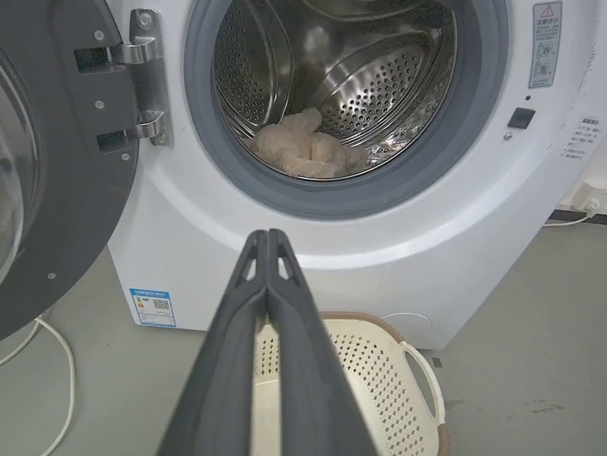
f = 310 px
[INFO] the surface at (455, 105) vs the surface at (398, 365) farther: the surface at (398, 365)
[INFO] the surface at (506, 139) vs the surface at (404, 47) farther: the surface at (404, 47)
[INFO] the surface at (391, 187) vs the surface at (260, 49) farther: the surface at (260, 49)
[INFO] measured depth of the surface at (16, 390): 19 inches
